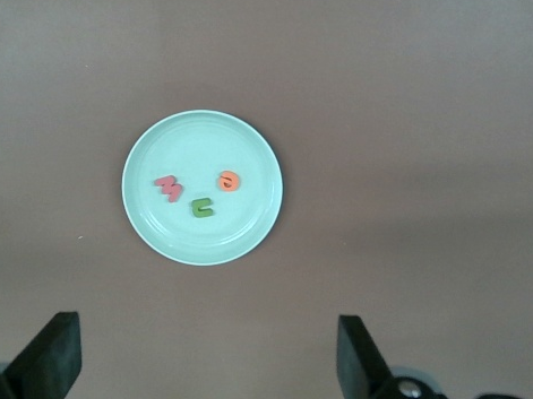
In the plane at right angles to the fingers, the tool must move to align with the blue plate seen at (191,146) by 0.048 m left and 0.039 m up.
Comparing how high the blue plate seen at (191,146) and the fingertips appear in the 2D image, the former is higher.
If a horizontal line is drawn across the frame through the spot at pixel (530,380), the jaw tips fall above it.
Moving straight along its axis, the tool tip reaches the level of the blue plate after 0.395 m.
